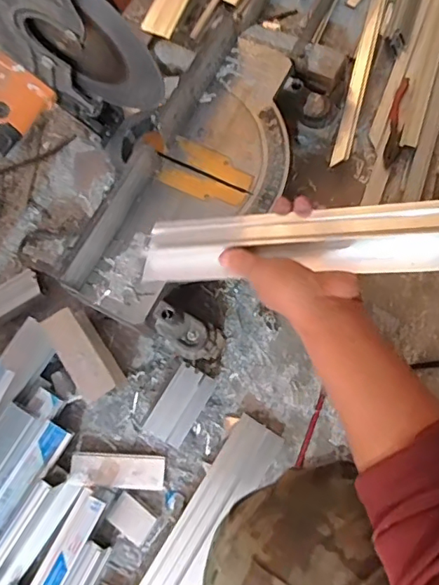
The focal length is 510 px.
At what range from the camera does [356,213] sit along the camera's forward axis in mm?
469

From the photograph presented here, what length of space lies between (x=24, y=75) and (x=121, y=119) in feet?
0.522

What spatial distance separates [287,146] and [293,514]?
1.709ft

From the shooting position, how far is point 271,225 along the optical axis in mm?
493

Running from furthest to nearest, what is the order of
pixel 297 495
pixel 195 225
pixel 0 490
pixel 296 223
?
pixel 0 490 > pixel 195 225 > pixel 296 223 > pixel 297 495

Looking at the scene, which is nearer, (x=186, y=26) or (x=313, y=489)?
(x=313, y=489)

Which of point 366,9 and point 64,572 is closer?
point 64,572

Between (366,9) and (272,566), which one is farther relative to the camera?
(366,9)

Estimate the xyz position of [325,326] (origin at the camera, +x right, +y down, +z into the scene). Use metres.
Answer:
(0.083, 0.025, 0.398)

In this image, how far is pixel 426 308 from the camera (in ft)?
2.620

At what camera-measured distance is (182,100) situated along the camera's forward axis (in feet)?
2.389

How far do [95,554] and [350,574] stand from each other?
0.496 metres

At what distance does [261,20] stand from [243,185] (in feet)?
1.451

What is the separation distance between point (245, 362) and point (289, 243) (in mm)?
375

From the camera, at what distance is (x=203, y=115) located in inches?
30.65

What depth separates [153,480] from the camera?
780mm

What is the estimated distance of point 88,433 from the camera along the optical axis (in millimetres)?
821

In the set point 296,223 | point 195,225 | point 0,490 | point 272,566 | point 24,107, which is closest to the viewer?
point 272,566

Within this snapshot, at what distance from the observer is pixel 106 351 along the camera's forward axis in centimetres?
80.0

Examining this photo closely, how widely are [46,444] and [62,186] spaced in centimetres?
44.0

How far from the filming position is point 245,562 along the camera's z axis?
36.1 centimetres

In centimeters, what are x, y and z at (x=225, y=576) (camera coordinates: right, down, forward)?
(0.5, 18.8, 37.0)

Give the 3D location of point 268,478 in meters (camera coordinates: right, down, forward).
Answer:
(0.072, 0.258, 0.760)
